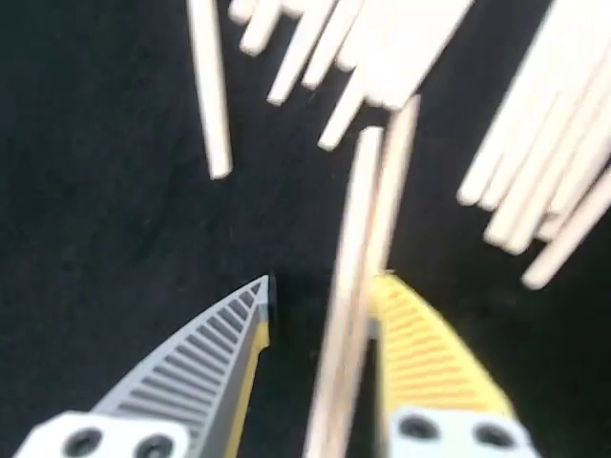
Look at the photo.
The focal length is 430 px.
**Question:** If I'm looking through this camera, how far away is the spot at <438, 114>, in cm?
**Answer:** 11.4

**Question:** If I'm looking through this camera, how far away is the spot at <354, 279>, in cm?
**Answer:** 12.2

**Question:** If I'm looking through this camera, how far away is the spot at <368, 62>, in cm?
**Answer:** 11.2

